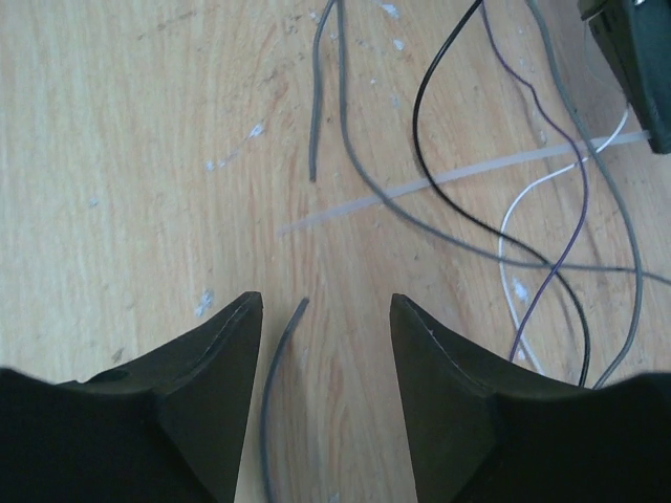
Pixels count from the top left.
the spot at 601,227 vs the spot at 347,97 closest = The spot at 347,97.
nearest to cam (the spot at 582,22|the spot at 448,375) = The spot at 448,375.
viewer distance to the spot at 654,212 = 29 cm.
